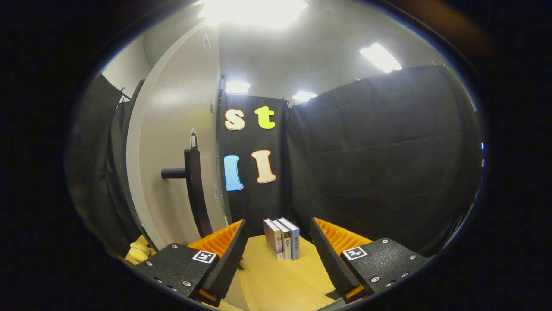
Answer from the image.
the point at x=385, y=88 distance from viewpoint - 0.60m
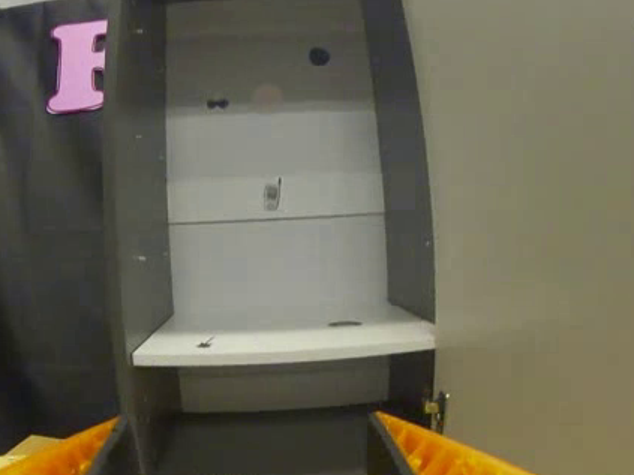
the point at x=339, y=108 distance from viewpoint - 0.79m
